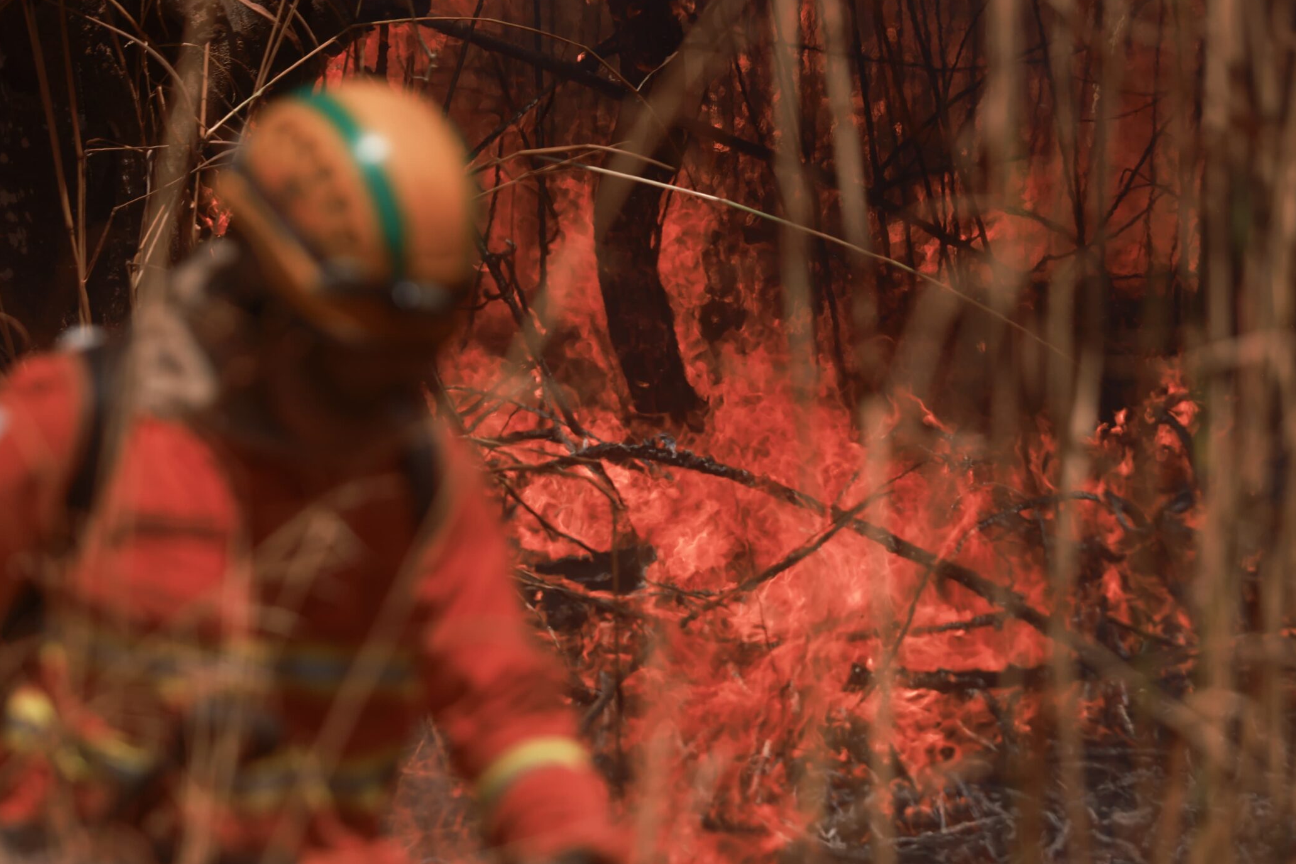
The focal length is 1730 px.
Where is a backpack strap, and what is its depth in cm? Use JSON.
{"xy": [85, 466], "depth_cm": 159.2}
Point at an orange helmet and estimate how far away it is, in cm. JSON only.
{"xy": [360, 212], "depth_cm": 151.0}
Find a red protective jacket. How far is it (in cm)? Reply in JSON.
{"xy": [192, 637], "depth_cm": 163.6}
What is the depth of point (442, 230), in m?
1.537
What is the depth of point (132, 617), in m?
1.629
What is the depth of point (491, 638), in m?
1.727
